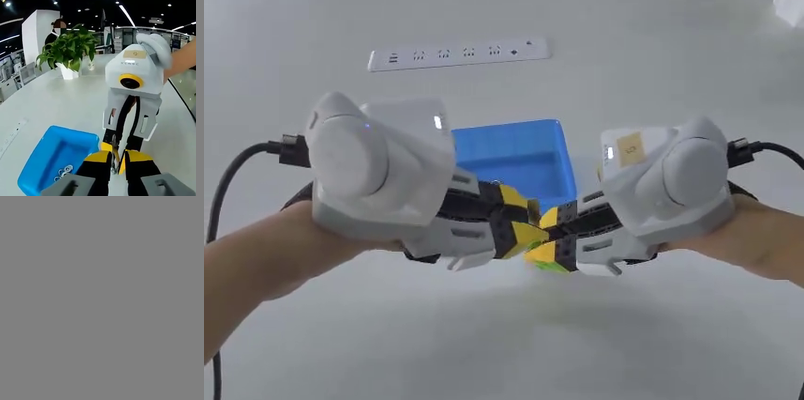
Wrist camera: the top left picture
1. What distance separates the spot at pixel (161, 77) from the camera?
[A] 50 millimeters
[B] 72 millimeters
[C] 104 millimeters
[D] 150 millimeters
C
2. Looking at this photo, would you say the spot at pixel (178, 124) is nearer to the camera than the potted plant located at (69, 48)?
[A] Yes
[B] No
A
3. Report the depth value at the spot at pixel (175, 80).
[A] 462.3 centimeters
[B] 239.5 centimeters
B
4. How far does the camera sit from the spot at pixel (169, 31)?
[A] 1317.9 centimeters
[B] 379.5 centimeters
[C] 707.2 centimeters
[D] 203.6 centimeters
B
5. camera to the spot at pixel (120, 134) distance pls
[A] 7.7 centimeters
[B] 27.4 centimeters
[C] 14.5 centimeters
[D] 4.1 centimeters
C
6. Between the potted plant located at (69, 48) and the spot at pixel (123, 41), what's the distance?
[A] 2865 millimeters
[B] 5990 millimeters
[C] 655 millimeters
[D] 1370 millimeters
B
